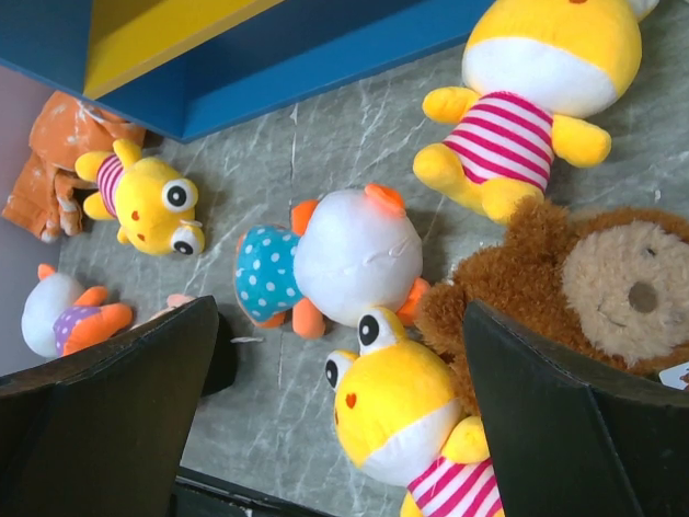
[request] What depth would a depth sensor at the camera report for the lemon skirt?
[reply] no lemon skirt in this image
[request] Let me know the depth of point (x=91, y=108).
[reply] ~57.7 cm
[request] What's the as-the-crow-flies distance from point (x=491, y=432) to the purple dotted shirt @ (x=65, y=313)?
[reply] ~62.7 cm
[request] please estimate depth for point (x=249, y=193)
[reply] ~52.0 cm
